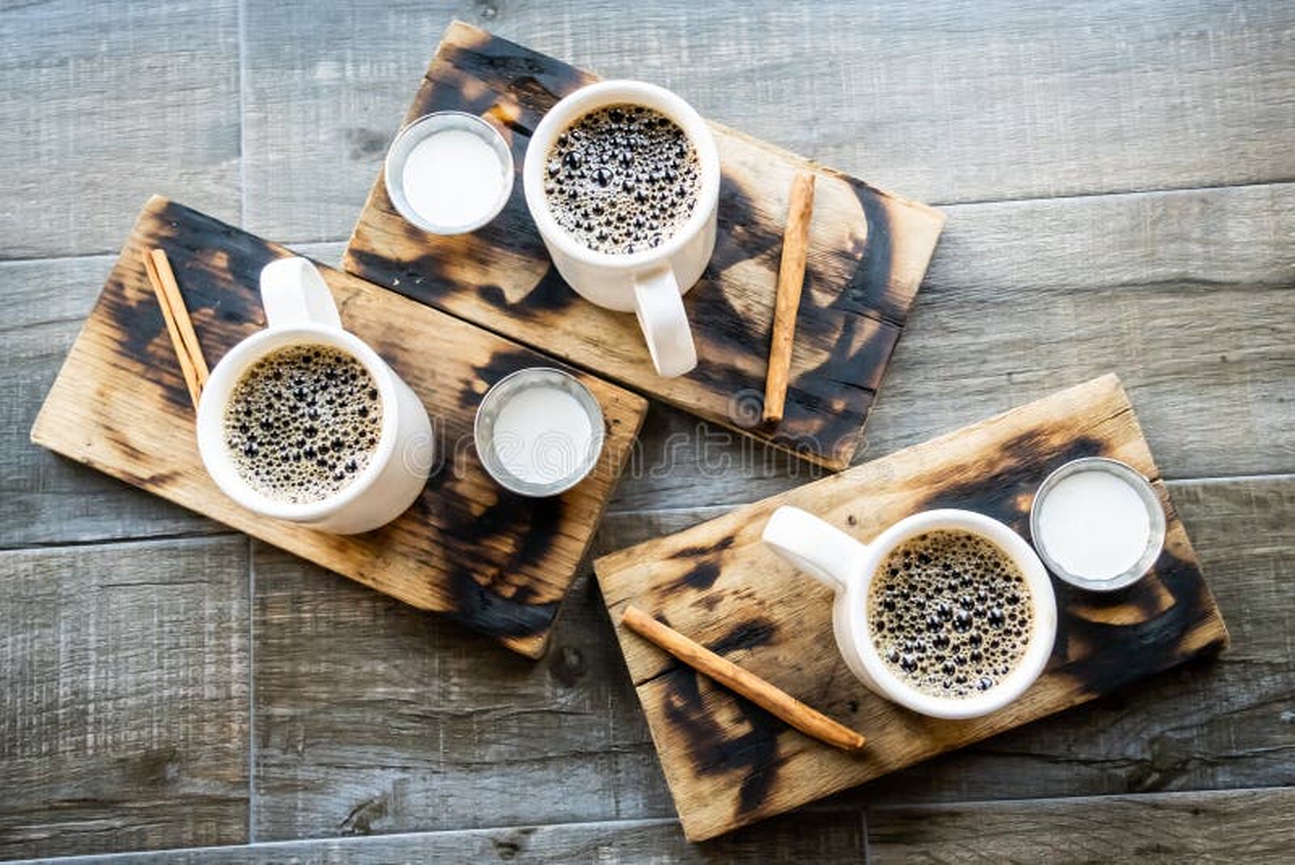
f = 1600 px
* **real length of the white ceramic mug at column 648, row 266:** 4.9 in.
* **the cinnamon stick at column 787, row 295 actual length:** 4.5 in.
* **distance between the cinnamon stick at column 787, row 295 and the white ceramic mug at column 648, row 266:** 3.6 in.
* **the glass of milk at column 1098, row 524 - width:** 2.4 in.
